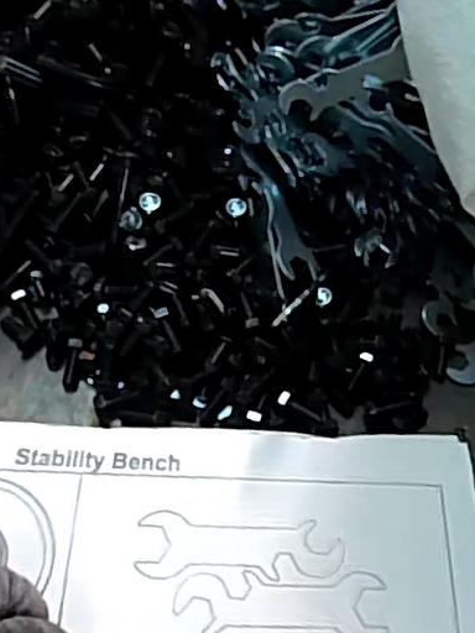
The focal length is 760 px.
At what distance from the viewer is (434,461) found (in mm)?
384

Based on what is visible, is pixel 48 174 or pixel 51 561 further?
pixel 48 174

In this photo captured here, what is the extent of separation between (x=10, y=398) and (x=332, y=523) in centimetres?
18.0

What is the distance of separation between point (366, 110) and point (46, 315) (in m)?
0.22

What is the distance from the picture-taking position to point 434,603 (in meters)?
0.35

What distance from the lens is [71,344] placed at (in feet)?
1.33

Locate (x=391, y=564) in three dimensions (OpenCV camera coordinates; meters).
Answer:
(0.072, 0.116, 0.354)

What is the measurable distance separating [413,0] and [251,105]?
11.3cm

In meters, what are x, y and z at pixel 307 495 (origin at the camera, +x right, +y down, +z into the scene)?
(0.034, 0.087, 0.370)

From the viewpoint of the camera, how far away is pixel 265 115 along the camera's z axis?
43.6cm

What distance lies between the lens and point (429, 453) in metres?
0.39

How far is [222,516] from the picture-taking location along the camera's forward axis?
36.2 centimetres

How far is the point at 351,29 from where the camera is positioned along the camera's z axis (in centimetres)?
42.7

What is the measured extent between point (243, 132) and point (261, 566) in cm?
23.0

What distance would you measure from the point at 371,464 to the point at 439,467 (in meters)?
0.04

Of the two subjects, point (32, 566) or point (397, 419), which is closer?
point (32, 566)

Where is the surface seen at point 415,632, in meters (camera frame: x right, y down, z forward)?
(0.080, 0.141, 0.340)

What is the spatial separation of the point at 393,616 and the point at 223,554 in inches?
3.23

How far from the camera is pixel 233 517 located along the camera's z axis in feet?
1.19

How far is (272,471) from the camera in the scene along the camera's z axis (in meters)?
0.38

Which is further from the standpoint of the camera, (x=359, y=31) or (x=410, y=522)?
(x=359, y=31)
